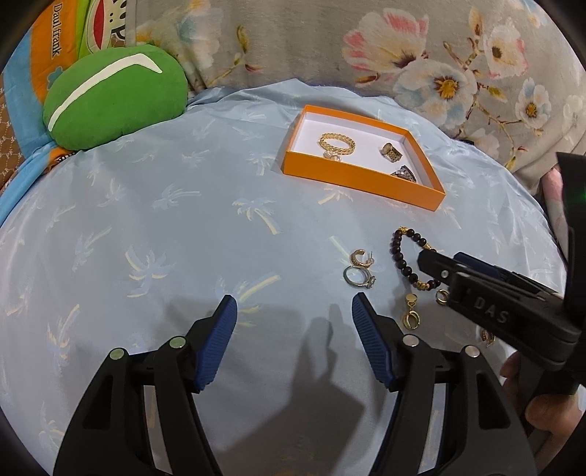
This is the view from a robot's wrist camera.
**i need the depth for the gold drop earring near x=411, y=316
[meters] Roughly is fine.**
0.15m.

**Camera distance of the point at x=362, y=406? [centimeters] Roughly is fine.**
Its depth is about 10cm.

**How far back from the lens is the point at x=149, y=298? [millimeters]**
It's roughly 129mm from the lens.

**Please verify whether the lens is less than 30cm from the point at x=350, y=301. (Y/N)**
Y

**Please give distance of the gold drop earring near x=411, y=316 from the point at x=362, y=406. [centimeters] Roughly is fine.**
8cm

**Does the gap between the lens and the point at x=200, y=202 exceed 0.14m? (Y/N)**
Y

